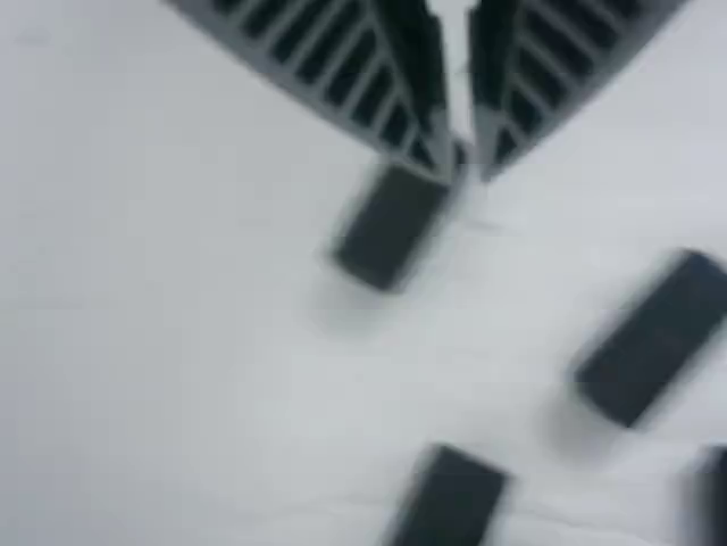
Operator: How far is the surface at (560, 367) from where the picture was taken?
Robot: 9.0 inches or so.
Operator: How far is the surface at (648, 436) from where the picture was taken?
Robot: 9.1 inches or so.
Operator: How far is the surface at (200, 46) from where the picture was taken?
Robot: 8.4 inches or so.
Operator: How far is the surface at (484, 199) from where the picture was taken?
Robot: 8.6 inches or so.
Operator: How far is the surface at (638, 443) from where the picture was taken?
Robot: 9.1 inches or so.
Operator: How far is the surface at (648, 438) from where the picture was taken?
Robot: 9.1 inches or so.
